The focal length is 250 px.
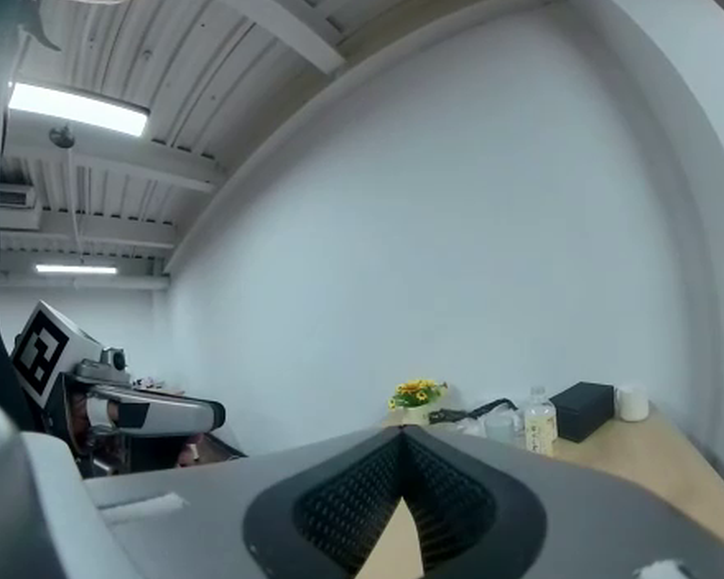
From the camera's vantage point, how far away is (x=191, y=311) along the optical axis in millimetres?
2734

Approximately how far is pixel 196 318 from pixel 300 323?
1.898m

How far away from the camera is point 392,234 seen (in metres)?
1.094

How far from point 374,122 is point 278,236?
0.905 metres

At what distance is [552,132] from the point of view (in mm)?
682

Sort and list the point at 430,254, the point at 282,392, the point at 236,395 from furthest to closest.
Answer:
1. the point at 236,395
2. the point at 282,392
3. the point at 430,254

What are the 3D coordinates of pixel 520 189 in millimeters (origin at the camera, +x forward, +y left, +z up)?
(761, -564, 378)

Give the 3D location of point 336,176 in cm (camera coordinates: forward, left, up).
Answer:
(132.7, 15.1, 61.7)

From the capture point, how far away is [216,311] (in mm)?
2248

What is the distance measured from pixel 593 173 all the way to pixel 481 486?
3.426ft

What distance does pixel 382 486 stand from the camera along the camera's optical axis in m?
0.081

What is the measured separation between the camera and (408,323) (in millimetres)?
1027

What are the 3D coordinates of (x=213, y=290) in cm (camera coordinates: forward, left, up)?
(229.7, 143.9, 0.6)

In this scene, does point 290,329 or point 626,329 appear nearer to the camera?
point 626,329

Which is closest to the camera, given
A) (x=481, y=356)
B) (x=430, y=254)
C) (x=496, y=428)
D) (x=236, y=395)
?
(x=496, y=428)

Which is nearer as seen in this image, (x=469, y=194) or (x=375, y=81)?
(x=469, y=194)

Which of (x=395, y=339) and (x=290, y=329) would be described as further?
(x=290, y=329)

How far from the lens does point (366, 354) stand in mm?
1165

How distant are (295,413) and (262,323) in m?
0.659

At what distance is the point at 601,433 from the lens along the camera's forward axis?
0.406 meters

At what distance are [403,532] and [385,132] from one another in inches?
58.12

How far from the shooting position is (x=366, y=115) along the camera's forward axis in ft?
4.017

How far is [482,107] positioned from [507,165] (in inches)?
12.24
